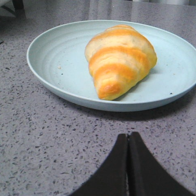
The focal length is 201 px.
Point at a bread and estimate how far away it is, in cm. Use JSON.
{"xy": [120, 59], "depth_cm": 20.2}
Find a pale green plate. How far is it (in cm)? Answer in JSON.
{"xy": [178, 77], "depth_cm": 24.7}
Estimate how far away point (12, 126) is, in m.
0.168
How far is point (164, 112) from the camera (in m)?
0.202
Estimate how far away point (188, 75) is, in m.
0.244
